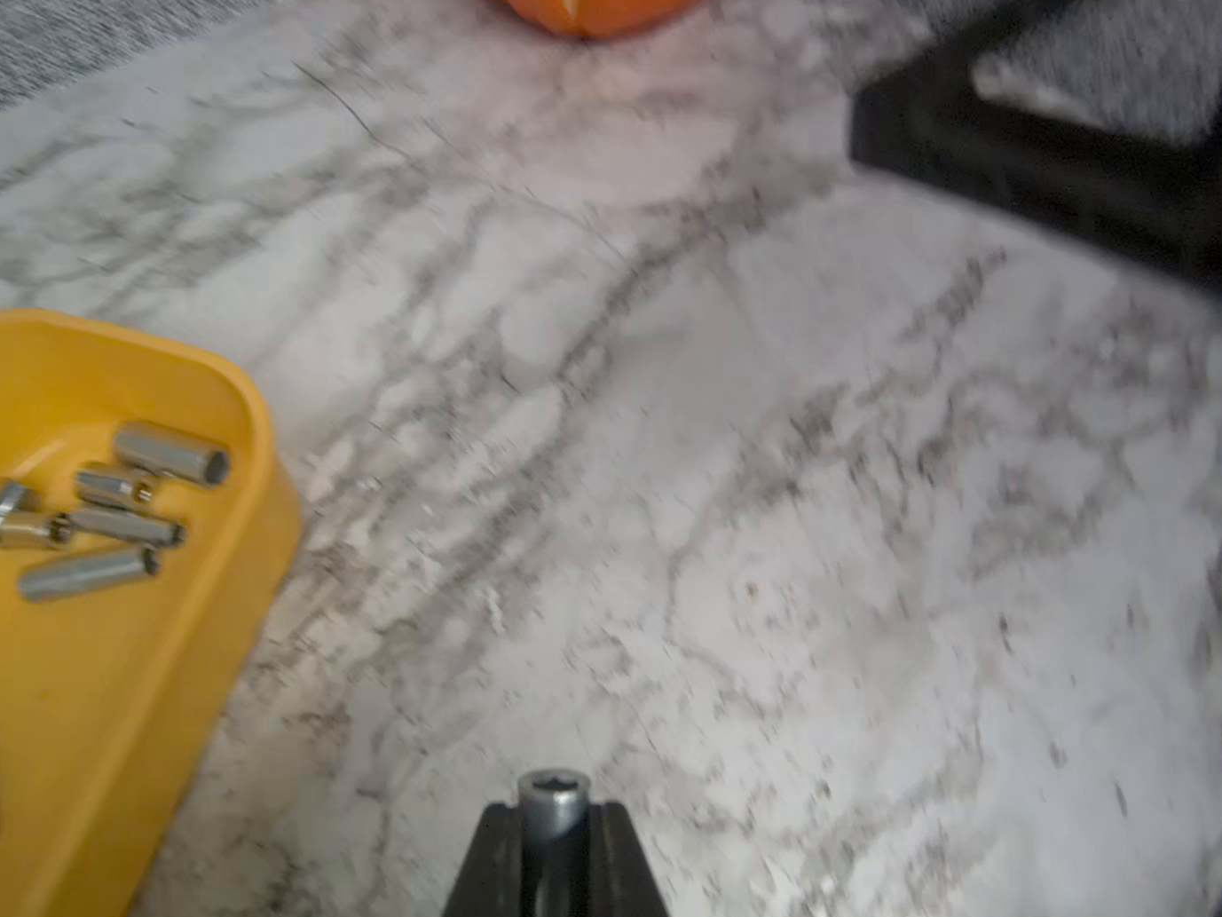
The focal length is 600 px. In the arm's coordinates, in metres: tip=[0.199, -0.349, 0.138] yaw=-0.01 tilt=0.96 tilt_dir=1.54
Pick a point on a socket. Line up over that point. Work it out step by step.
Socket: pixel (553, 795)
Spot straight below the gripper: (533, 828)
Error right in the image ~ 0.001 m
Error up in the image ~ 0.004 m
Image right, in the arm's axes = (cos(yaw), sin(yaw)) = (cos(-0.01), sin(-0.01)) = (1.000, -0.010)
Image up, in the arm's axes = (-sin(yaw), cos(yaw)) = (0.010, 1.000)
Move = error right * image right + error up * image up = 0.001 * (1.000, -0.010) + 0.004 * (0.010, 1.000) = (0.001, 0.004) m
New position = tip + move = (0.199, -0.349) + (0.001, 0.004) = (0.200, -0.345) m
Length of the move = sqrt(0.001**2 + 0.004**2) = 0.004 m
Already lined up (within 0.02 m)? 0.004 < 0.02, so yes
